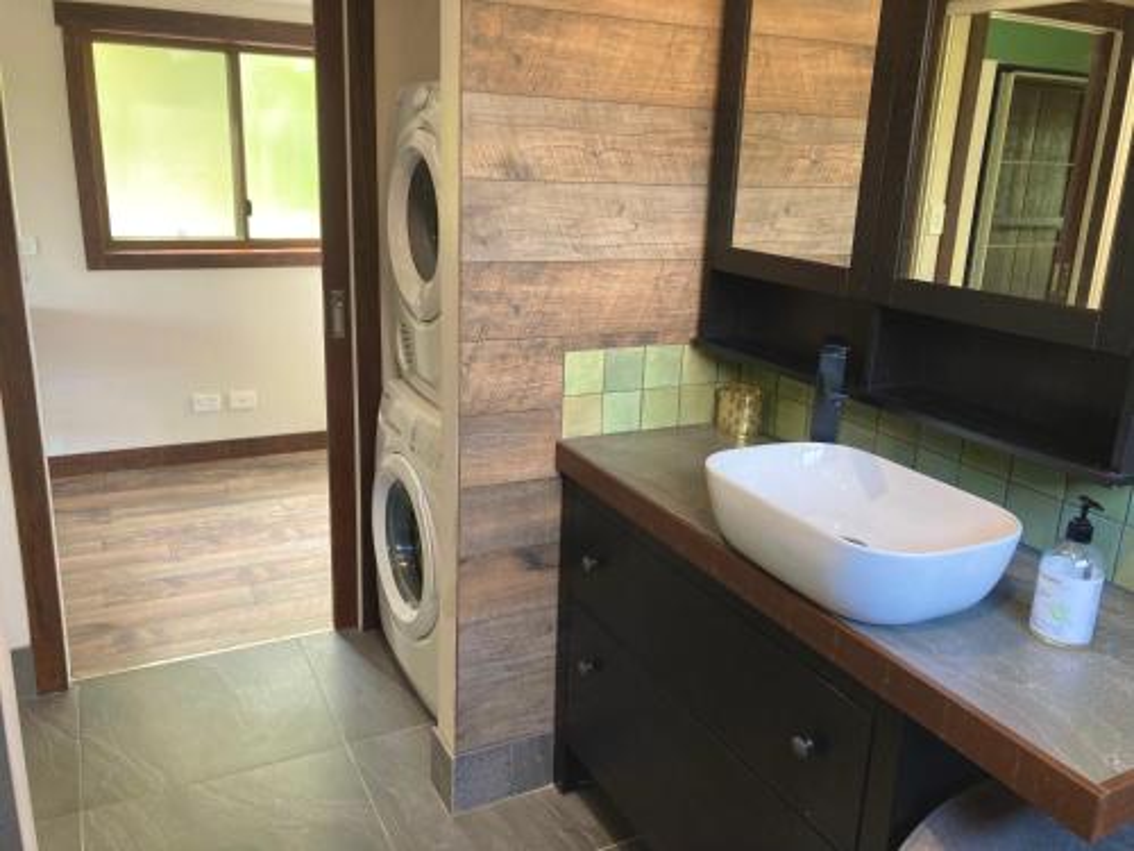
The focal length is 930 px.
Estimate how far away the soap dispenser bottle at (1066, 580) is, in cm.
125.1
